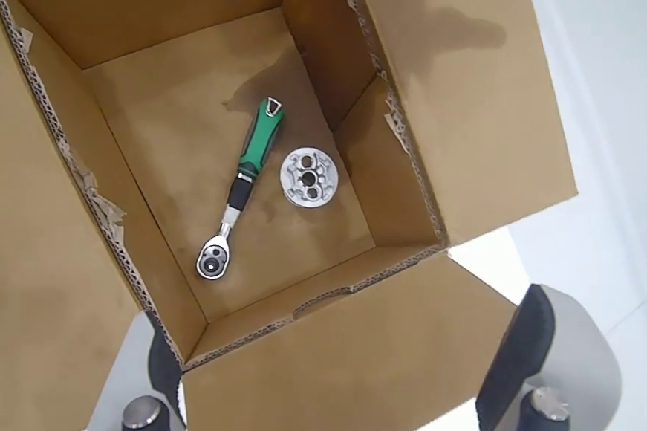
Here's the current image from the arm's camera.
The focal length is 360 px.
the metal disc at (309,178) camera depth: 36.8 cm
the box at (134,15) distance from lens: 30.4 cm
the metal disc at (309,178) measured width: 6.0 cm
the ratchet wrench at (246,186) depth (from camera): 38.0 cm
